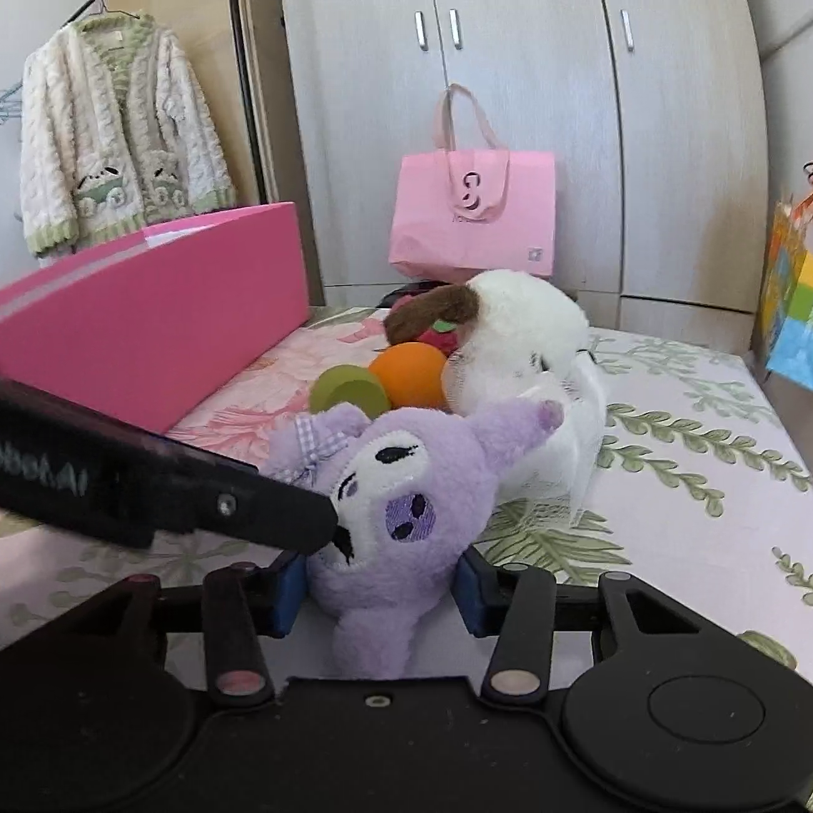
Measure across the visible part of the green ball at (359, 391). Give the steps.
Physical size: about 3.8 cm
Endpoints: (312, 387), (386, 394)
Size in pixels = sqrt((386 - 312)^2 + (394 - 387)^2) = 74 px
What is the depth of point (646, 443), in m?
0.21
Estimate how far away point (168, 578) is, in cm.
16.8
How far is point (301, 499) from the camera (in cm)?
11.0
